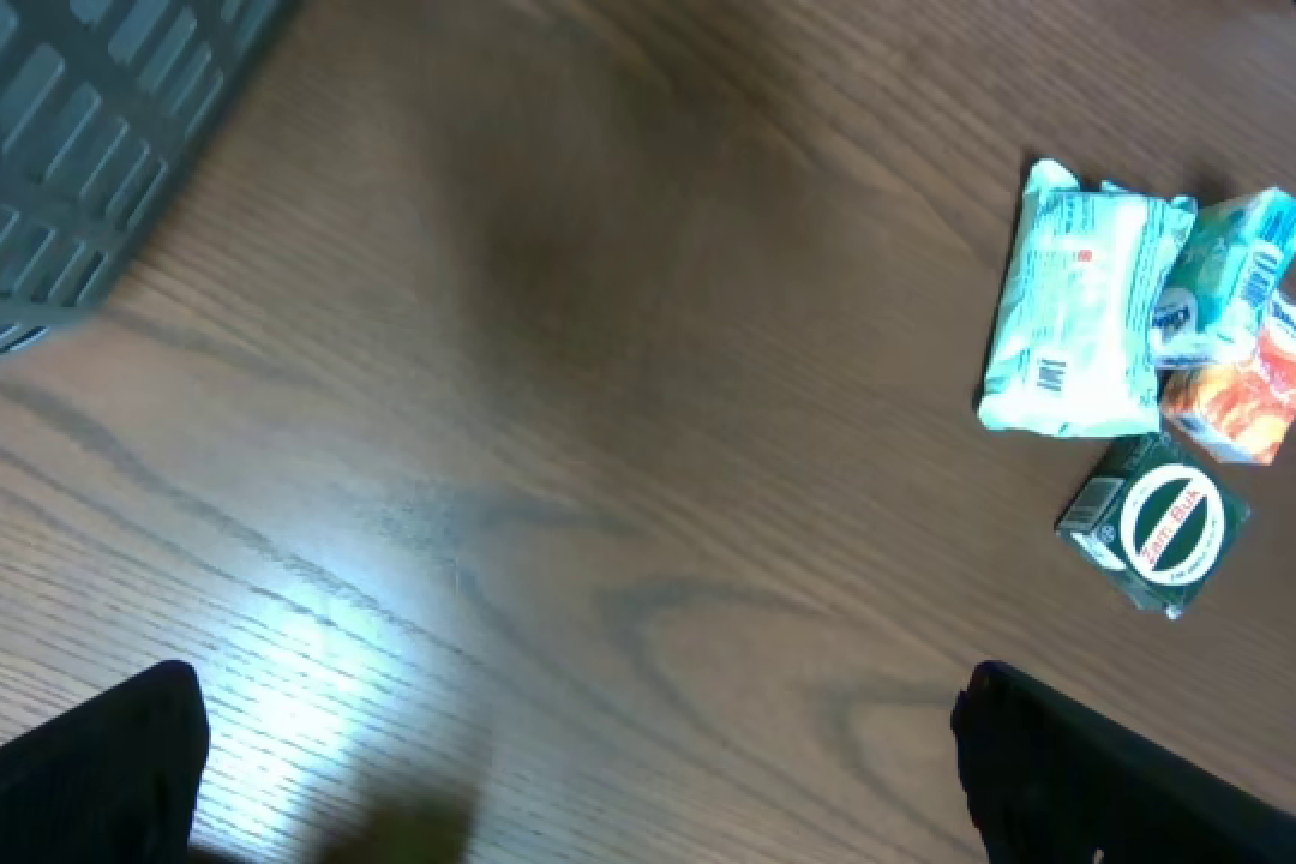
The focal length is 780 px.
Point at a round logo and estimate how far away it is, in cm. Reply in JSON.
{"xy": [1174, 507], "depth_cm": 35.7}
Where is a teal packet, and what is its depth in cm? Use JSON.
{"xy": [1244, 243], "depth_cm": 33.0}
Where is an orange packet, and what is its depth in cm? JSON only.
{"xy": [1232, 404], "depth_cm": 35.4}
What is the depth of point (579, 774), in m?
0.342
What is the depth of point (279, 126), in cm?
31.7
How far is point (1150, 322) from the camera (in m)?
0.343
